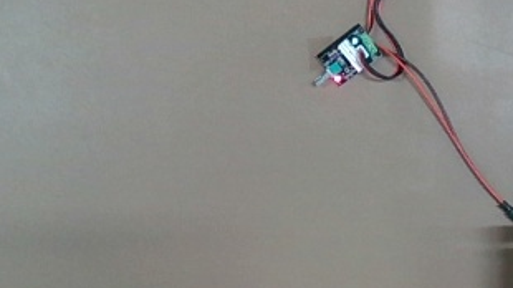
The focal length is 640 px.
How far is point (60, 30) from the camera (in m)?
0.589
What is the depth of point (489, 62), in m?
0.596
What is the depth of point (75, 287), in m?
0.622
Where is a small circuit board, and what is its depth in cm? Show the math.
Pixel: (354, 48)
Edge pixels: (314, 81), (371, 39)
Span in the image = √((371 - 314)² + (81 - 39)²) = 71 px
True span ≈ 6.5 cm
Depth = focal length × true span / span in the image = 640 × 6.5 / 71 = 58.6 cm
